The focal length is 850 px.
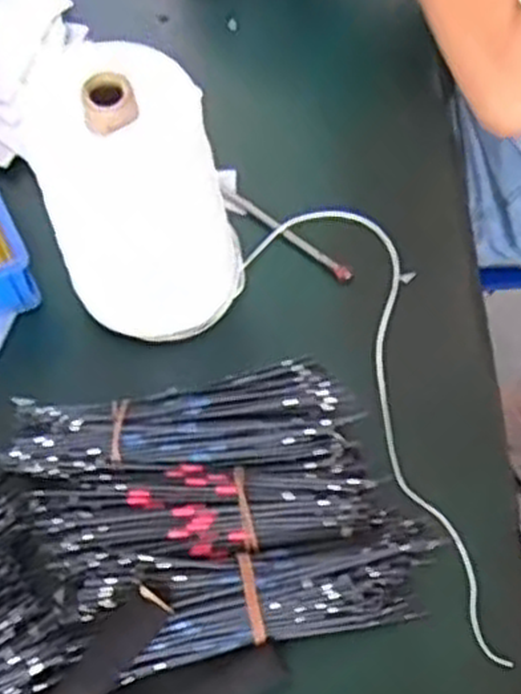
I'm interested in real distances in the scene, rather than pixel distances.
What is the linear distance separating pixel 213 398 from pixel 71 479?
0.349 feet

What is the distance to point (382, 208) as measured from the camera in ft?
2.163

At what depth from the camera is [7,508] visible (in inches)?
21.81

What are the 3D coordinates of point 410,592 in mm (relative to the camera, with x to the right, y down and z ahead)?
(96, 157, 521)

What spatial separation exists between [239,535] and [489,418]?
0.196 m

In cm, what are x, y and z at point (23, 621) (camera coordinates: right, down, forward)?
(-14.3, 16.5, 49.7)

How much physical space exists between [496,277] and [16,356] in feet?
1.951

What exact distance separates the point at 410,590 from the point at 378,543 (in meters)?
0.037

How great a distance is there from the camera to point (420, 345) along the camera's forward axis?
2.008 ft

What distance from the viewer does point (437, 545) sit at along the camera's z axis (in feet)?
1.745

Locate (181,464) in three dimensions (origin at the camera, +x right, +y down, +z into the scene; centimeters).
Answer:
(-5.1, 7.7, 54.4)

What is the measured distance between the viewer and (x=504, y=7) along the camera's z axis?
2.001 feet

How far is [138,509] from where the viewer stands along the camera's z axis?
20.94 inches

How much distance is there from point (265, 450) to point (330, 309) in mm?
139

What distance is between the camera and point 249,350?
25.52 inches

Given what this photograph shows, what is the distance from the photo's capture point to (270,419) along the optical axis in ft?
1.814

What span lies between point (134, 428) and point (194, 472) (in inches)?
1.87

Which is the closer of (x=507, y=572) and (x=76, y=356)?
(x=507, y=572)

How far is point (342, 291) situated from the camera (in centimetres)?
63.9
